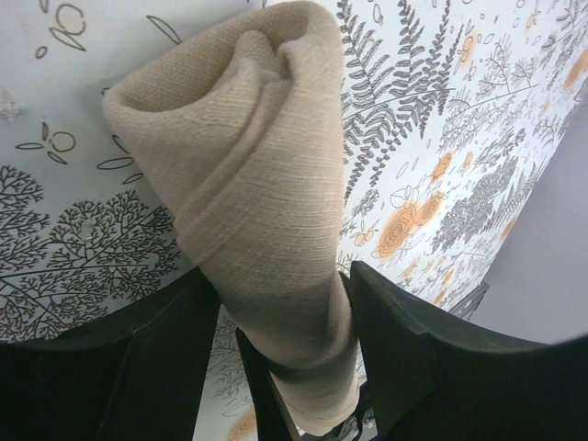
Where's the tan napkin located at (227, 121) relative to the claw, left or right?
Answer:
Left
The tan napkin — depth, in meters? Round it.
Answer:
About 0.09 meters
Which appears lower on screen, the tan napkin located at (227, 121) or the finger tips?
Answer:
The finger tips
